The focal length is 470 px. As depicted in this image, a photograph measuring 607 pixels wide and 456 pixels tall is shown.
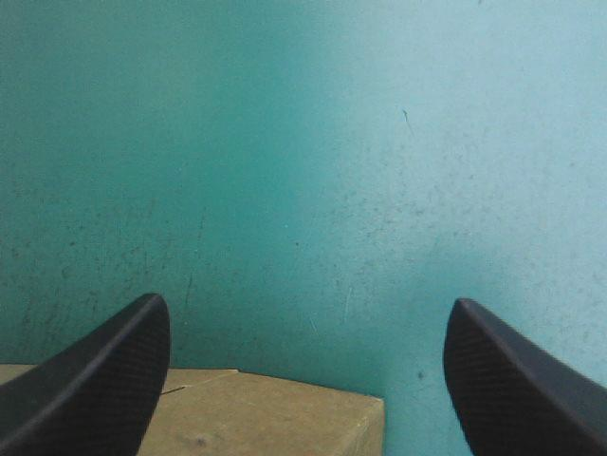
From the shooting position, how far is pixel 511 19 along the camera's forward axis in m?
0.305

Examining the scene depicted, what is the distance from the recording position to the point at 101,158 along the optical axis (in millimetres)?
392

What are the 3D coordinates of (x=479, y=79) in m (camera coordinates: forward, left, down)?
(0.306, -0.115, -0.082)

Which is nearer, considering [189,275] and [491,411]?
[491,411]

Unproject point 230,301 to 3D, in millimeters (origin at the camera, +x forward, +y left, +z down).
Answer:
(341, 52, 70)

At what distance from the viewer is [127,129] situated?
388mm

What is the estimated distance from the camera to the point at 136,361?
0.101 meters

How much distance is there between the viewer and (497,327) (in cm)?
10.2

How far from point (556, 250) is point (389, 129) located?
0.414ft

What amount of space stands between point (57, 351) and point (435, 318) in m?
0.299

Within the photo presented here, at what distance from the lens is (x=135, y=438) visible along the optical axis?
10.2 centimetres

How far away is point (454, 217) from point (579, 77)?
0.112 metres

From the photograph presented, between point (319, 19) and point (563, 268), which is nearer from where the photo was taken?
point (563, 268)

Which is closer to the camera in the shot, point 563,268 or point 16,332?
point 563,268

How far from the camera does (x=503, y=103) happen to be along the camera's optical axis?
0.982ft

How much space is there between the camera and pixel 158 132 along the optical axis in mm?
378

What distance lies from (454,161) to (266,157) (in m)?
0.132

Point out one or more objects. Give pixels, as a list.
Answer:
- cover (270, 415)
